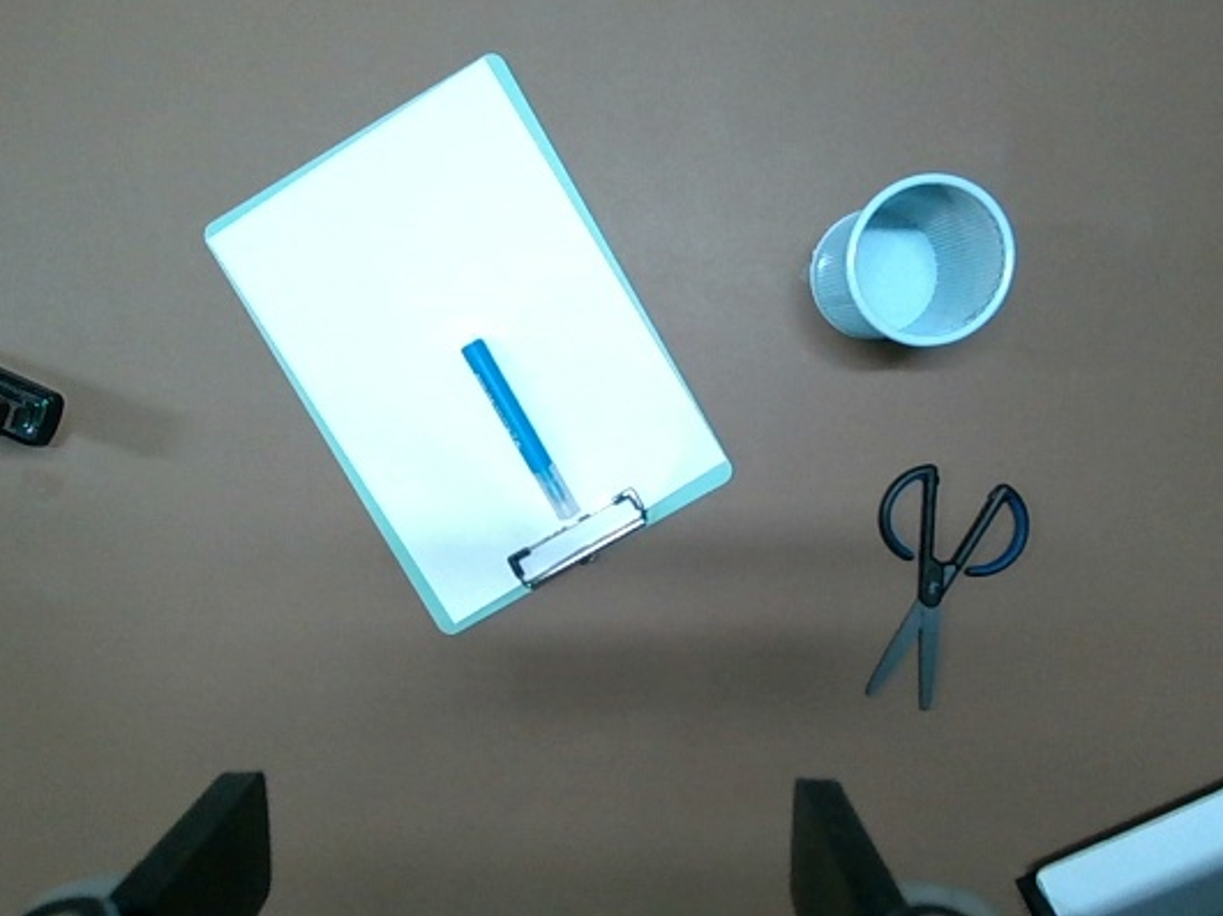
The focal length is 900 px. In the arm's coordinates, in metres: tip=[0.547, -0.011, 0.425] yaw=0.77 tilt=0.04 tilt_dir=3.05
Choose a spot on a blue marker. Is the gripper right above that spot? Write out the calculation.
Blue marker: pixel (478, 356)
Going straight down, the gripper lands at: (592, 512)
Gap right in the picture ≈ -0.070 m
Gap up in the picture ≈ 0.101 m
Picture right, in the arm's axes = (cos(yaw), sin(yaw)) = (cos(0.77), sin(0.77)) = (0.718, 0.696)
Picture up, in the arm's axes = (-sin(yaw), cos(yaw)) = (-0.696, 0.718)
Move = gap right × picture right + gap up × picture up = -0.070 × (0.718, 0.696) + 0.101 × (-0.696, 0.718) = (-0.121, 0.024) m
New position = tip + move = (0.547, -0.011) + (-0.121, 0.024) = (0.426, 0.013) m
Distance to move = √((-0.121)² + 0.024²) = 0.123 m
Lined up (within 0.02 m)? 0.123 ≥ 0.02, so no
